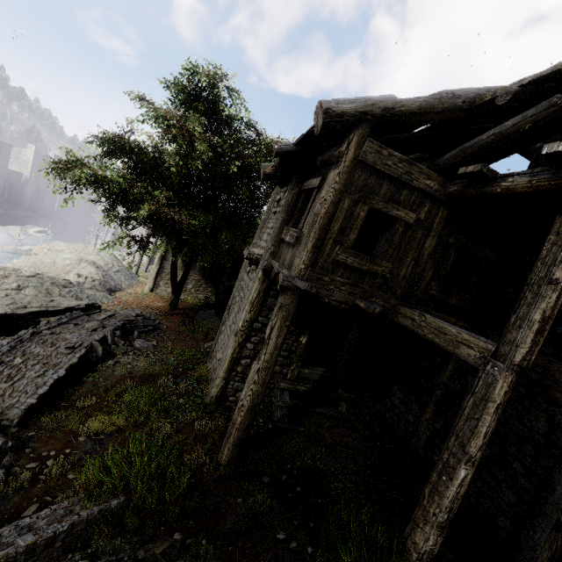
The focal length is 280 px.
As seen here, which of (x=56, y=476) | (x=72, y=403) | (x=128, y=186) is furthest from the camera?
(x=128, y=186)

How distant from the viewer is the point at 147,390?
750 cm

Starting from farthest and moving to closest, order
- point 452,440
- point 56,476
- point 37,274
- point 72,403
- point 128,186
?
point 37,274, point 128,186, point 72,403, point 56,476, point 452,440

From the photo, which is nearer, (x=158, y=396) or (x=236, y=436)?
(x=236, y=436)

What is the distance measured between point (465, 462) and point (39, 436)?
26.5 feet

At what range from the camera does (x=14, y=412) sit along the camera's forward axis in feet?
20.5

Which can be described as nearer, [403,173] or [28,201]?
[403,173]

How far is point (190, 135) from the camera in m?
10.9

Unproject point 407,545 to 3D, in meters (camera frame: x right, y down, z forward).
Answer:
(1.89, 3.96, 4.21)

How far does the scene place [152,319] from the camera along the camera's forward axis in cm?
1475

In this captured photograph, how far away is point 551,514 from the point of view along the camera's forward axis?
4.55 metres

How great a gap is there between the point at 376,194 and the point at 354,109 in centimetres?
158

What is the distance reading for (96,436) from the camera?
244 inches

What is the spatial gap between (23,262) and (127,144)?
12.5 meters

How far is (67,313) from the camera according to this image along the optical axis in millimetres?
12688

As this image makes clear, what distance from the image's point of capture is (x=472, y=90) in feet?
18.1

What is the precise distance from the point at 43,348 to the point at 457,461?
1092cm

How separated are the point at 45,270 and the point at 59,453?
16.3 m

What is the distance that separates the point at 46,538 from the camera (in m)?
3.80

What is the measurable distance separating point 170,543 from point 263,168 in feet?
30.7

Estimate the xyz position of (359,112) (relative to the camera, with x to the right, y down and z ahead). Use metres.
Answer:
(1.42, -3.03, 5.07)

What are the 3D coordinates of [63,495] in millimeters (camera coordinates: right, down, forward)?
(-3641, 3596, 4707)

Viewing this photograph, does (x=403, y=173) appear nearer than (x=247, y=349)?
Yes
